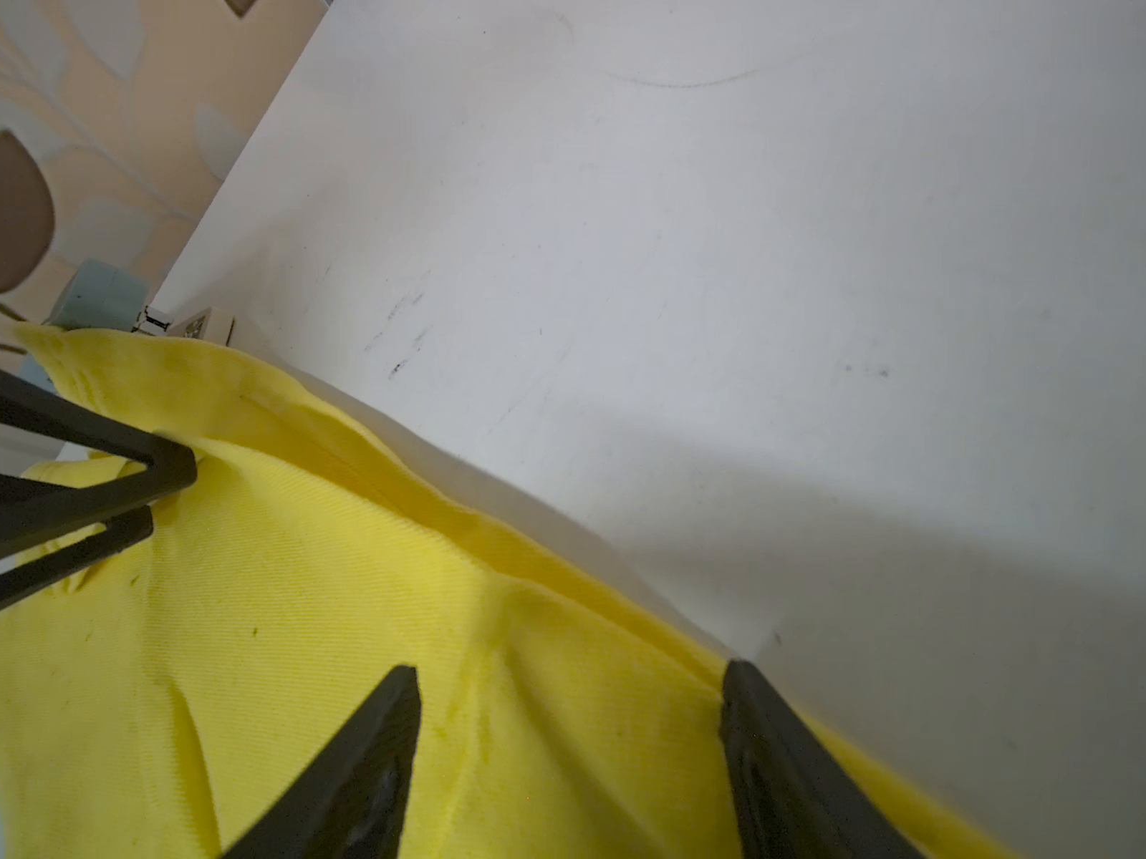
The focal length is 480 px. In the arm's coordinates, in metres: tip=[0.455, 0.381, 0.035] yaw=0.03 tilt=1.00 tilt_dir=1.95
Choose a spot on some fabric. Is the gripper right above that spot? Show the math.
Fabric: pixel (160, 687)
Where the gripper would land: (599, 695)
Offset right in the picture ≈ -0.188 m
Offset up in the picture ≈ -0.002 m
Picture right, in the arm's axes = (cos(yaw), sin(yaw)) = (cos(0.03), sin(0.03)) = (1.000, 0.030)
Picture up, in the arm's axes = (-sin(yaw), cos(yaw)) = (-0.030, 1.000)
Move = offset right × picture right + offset up × picture up = -0.188 × (1.000, 0.030) + (-0.002) × (-0.030, 1.000) = (-0.188, -0.008) m
New position = tip + move = (0.455, 0.381) + (-0.188, -0.008) = (0.267, 0.373) m
Length of the move = √((-0.188)² + (-0.008)²) = 0.188 m
Lined up (within 0.02 m)? 0.188 ≥ 0.02, so no
